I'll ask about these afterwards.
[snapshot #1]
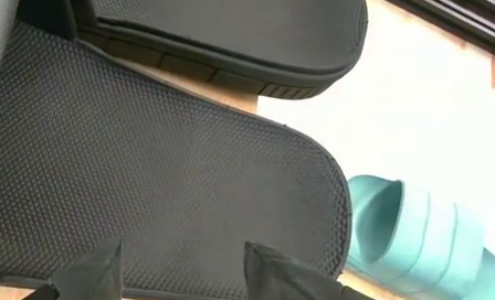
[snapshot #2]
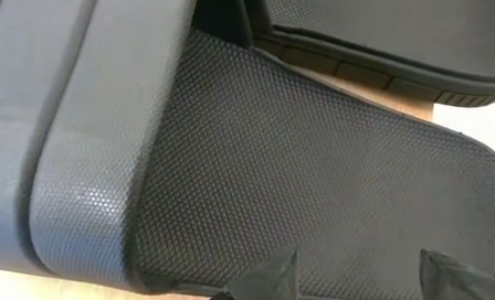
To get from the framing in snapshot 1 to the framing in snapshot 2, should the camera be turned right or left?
left
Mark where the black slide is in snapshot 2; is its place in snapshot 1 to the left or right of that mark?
left
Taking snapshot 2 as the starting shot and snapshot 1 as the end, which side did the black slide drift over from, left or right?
right
